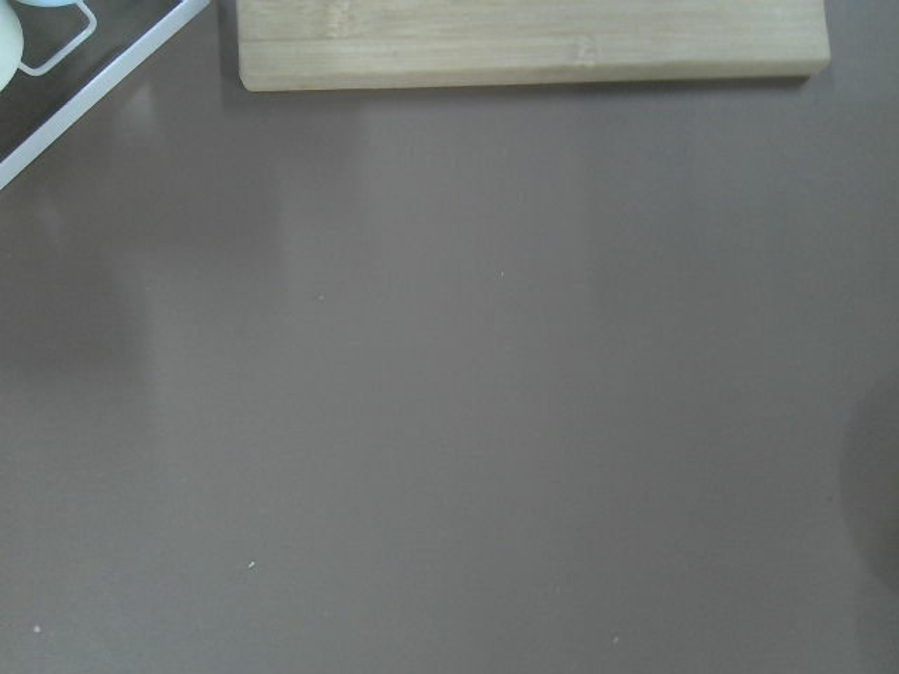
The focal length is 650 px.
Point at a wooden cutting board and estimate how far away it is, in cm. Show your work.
Pixel: (535, 41)
Endpoints: (238, 45), (829, 45)
Apparent span = 829 − 238 = 591 px
Physical span ≈ 32.8 cm
Distance from the camera = focal length × physical span / apparent span = 650 × 32.8 / 591 = 36.1 cm
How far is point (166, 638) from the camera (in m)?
0.33
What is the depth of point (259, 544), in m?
0.34
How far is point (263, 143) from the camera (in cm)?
35.3
